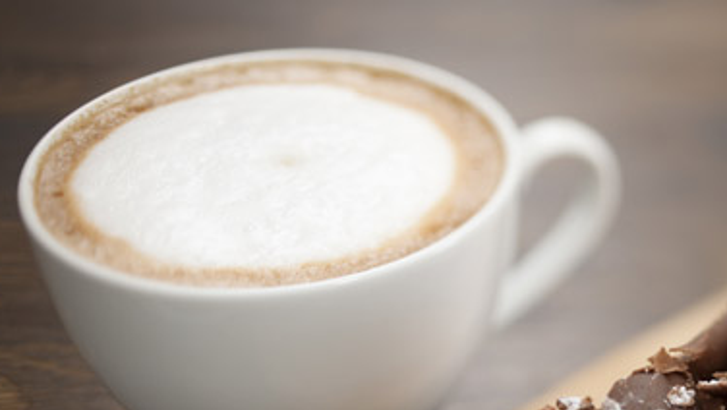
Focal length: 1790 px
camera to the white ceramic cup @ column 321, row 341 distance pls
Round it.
31 cm
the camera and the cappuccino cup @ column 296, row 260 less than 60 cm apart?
Yes
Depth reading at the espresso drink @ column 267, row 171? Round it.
31 cm
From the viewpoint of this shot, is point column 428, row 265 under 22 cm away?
No
